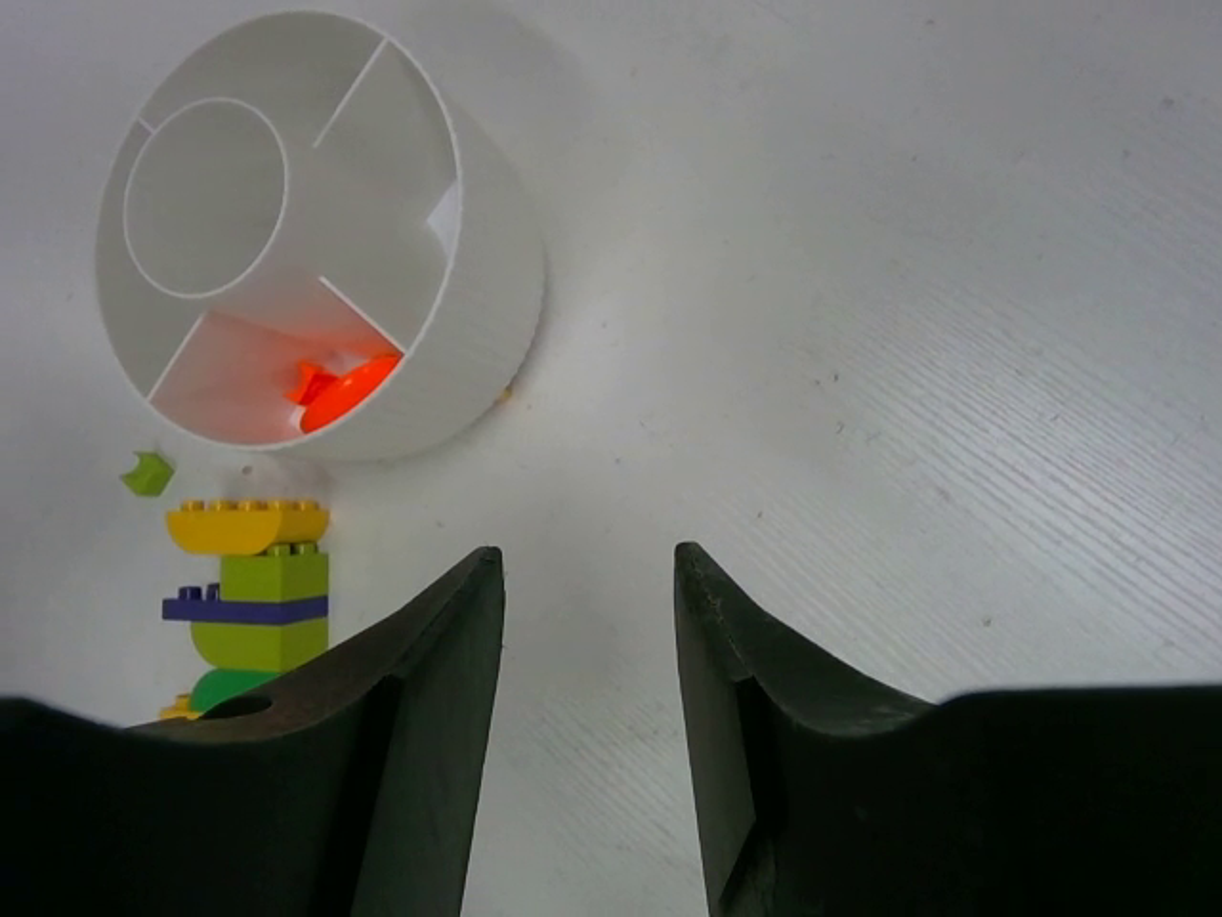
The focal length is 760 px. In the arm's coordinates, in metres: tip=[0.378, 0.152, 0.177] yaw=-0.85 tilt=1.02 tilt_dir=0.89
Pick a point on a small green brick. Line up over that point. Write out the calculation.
Small green brick: pixel (287, 574)
Going straight down, the gripper lands at: (707, 559)
Error right in the picture ≈ -0.174 m
Error up in the picture ≈ -0.004 m
Picture right, in the arm's axes = (cos(yaw), sin(yaw)) = (cos(-0.85), sin(-0.85)) = (0.660, -0.751)
Picture up, in the arm's axes = (-sin(yaw), cos(yaw)) = (0.751, 0.660)
Move = error right · picture right + error up · picture up = -0.174 · (0.660, -0.751) + (-0.004) · (0.751, 0.660) = (-0.118, 0.128) m
Goal = tip + move = (0.378, 0.152) + (-0.118, 0.128) = (0.260, 0.280) m
Length of the move = √((-0.118)² + 0.128²) = 0.174 m
Lined up before the move (within 0.02 m)? 0.174 ≥ 0.02, so no
